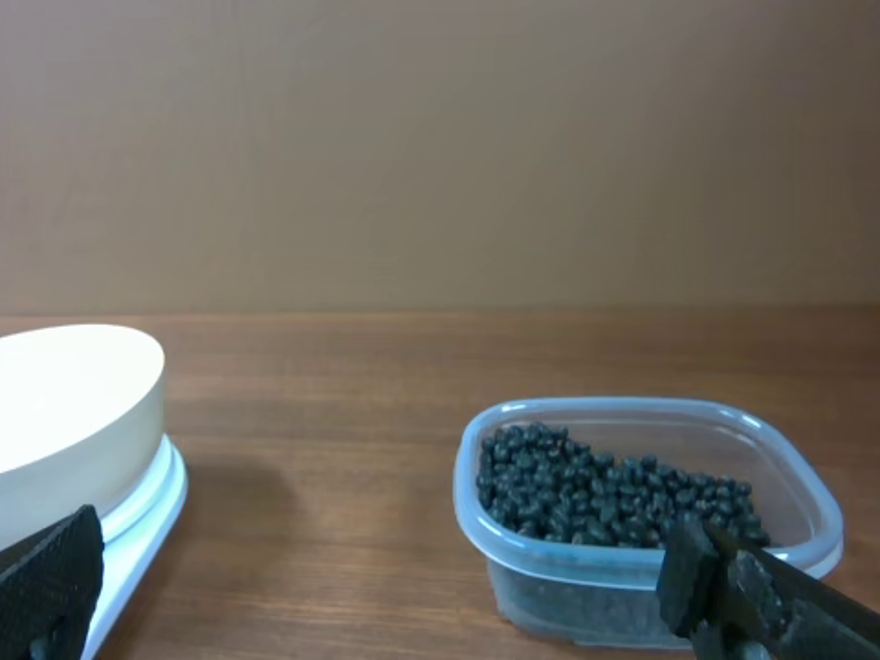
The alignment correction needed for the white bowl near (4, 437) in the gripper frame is 9.9 inches left and 5.9 inches down.
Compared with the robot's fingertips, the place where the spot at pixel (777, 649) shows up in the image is lower.
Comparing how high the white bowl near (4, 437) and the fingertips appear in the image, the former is higher.
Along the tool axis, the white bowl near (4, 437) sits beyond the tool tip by 9.6 inches.
